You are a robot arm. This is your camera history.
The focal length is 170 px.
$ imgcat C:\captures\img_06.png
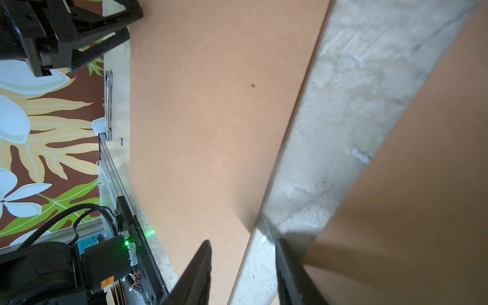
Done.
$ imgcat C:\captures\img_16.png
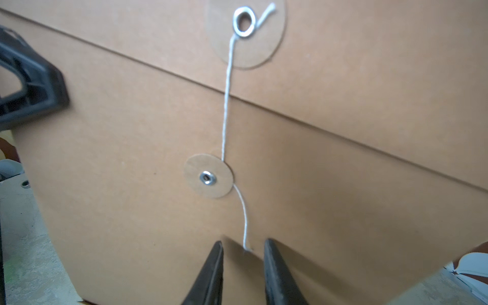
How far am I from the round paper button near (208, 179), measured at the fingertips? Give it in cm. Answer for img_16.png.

4.4 cm

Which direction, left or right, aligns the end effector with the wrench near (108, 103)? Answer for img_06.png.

left

